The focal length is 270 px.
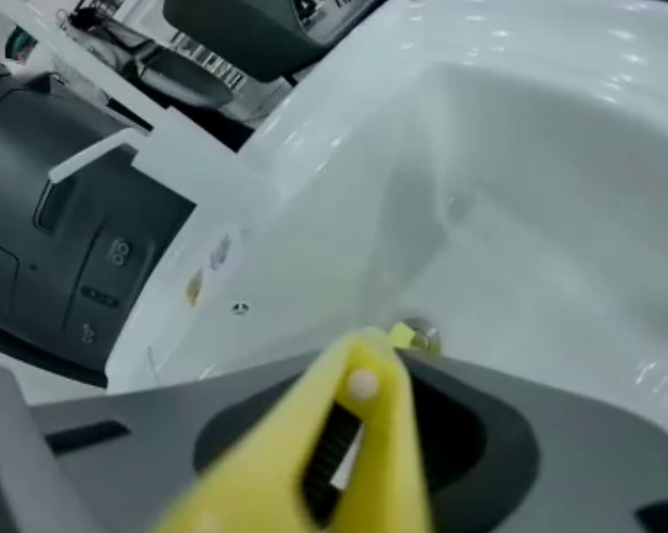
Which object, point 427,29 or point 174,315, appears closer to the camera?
point 427,29

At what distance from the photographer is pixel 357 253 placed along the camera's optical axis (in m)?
0.263

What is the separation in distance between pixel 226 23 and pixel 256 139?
0.580 meters

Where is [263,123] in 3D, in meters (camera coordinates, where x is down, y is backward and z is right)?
(-0.148, -0.259, -0.079)

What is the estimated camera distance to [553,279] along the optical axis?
172mm

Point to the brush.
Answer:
(329,516)

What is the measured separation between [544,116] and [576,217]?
7.2 cm

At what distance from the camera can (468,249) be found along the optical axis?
239 mm

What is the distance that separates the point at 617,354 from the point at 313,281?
265mm

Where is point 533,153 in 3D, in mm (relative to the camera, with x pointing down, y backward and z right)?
(-69, -130, 125)

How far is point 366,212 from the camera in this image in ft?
0.782

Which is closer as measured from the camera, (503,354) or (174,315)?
(503,354)

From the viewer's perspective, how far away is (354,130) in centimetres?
19.1

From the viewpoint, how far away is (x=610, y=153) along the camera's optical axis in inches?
3.12

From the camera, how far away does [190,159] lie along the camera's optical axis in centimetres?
18.7

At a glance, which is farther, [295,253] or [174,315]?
[174,315]

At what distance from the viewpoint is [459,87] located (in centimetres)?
15.1

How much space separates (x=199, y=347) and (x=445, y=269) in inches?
10.94
